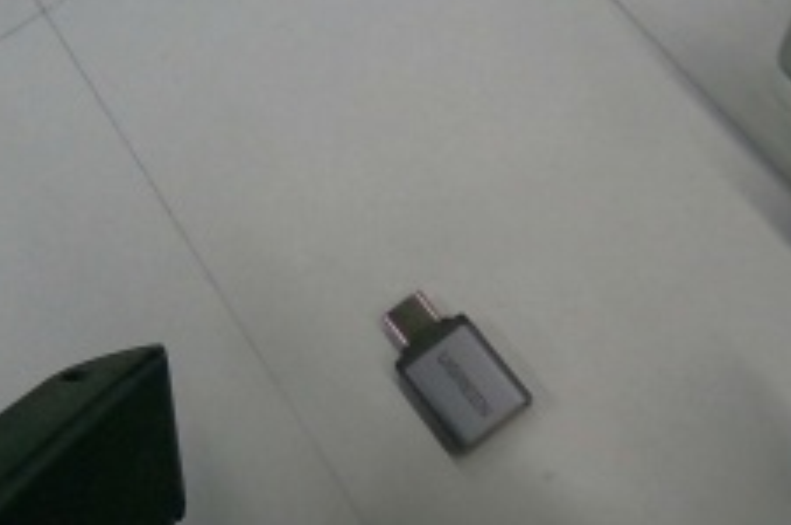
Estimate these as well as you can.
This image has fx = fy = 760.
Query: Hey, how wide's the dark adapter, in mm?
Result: 13 mm
